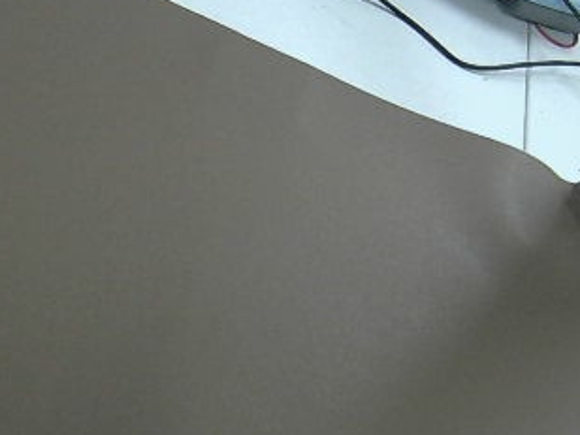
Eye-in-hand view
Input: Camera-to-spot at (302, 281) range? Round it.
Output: 30 centimeters.
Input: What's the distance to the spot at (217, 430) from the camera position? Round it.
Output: 25 centimeters.
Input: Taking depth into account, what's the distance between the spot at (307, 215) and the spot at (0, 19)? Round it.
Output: 13 centimeters.
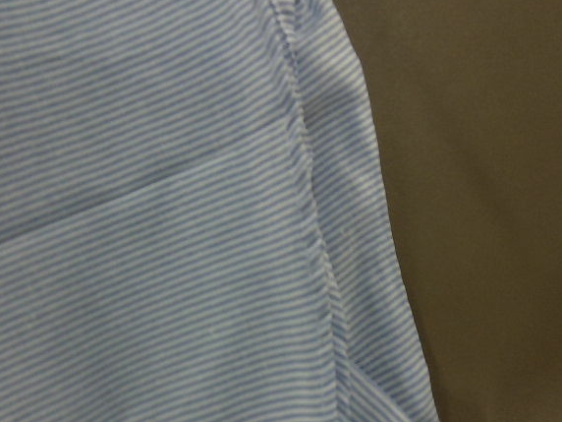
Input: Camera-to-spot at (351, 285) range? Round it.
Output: 14 centimeters.
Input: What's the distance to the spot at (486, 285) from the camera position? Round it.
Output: 15 centimeters.
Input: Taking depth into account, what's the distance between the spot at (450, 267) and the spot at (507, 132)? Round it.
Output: 5 centimeters.
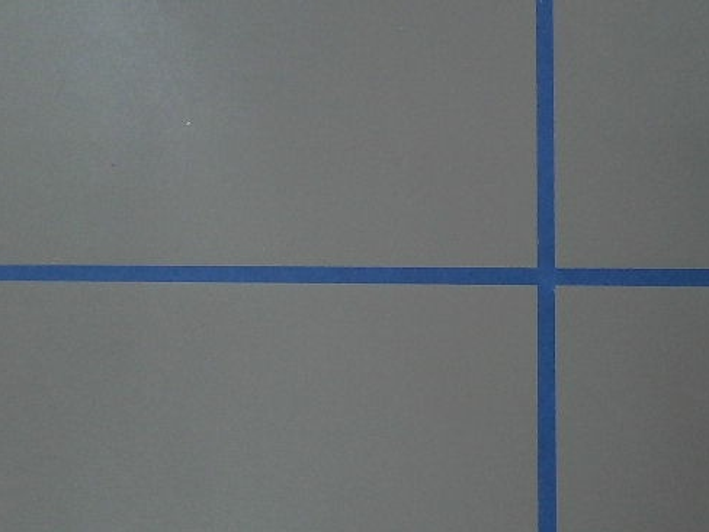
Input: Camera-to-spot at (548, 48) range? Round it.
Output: 40 centimeters.
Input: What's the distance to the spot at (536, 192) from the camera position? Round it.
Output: 39 centimeters.
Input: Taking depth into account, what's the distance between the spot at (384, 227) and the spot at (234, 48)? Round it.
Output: 15 centimeters.
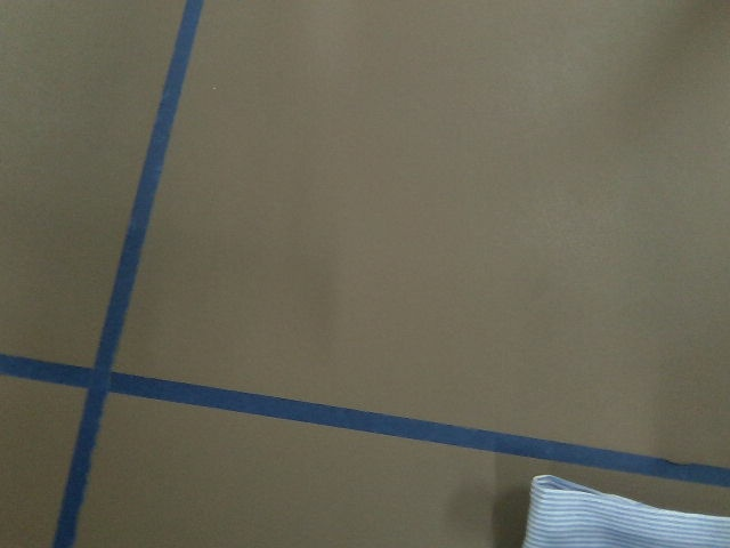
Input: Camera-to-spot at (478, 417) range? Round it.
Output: 28 centimeters.
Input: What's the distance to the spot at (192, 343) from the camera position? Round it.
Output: 28 centimeters.
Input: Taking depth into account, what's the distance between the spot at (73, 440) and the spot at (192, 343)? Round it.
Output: 7 centimeters.
